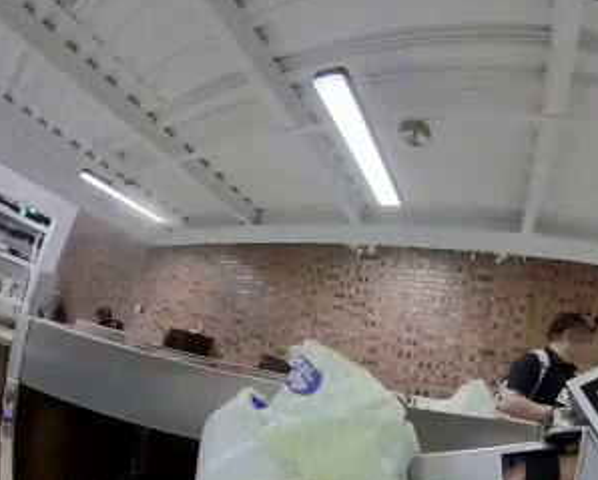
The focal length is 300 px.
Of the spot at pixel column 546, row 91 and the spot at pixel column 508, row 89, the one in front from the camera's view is the spot at pixel column 546, row 91.
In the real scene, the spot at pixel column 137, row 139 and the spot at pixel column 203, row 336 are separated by 7 ft, point to point.
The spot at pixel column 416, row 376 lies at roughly 7 ft from the camera.
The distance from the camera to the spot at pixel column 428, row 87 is 6 ft.
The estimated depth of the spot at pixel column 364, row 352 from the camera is 8 ft.
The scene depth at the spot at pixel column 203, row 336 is 10 ft.
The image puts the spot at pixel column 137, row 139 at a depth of 10 ft.
